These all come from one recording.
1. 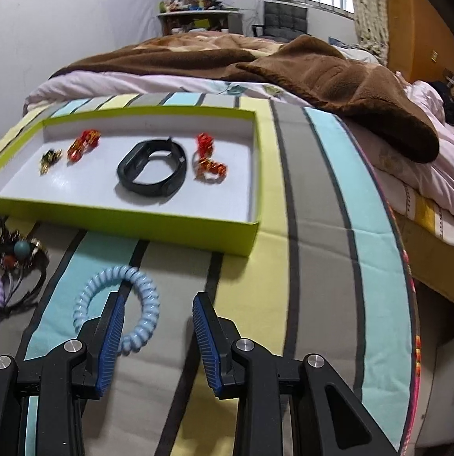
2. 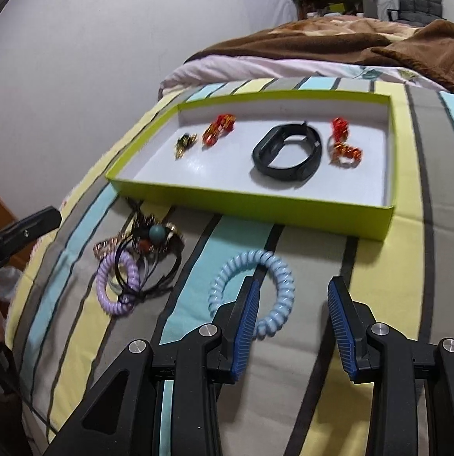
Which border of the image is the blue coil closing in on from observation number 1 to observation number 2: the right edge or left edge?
right edge
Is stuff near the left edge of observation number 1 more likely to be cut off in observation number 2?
no
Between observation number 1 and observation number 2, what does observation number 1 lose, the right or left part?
left
